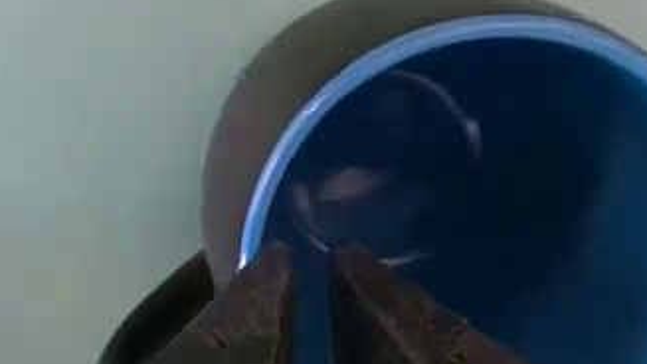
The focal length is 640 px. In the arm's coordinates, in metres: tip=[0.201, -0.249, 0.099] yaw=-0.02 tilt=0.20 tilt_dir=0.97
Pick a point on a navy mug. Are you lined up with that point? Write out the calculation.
Navy mug: pixel (454, 133)
Spot straight below the gripper: (249, 160)
Offset right in the picture ≈ 0.056 m
Offset up in the picture ≈ 0.012 m
Picture right, in the arm's axes = (cos(yaw), sin(yaw)) = (cos(-0.02), sin(-0.02)) = (1.000, -0.020)
Picture up, in the arm's axes = (-sin(yaw), cos(yaw)) = (0.020, 1.000)
Move = offset right × picture right + offset up × picture up = 0.056 × (1.000, -0.020) + 0.012 × (0.020, 1.000) = (0.056, 0.011) m
Goal = tip + move = (0.201, -0.249) + (0.056, 0.011) = (0.257, -0.238) m
Length of the move = √(0.056² + 0.011²) = 0.057 m
Lined up (within 0.02 m)? 0.057 ≥ 0.02, so no
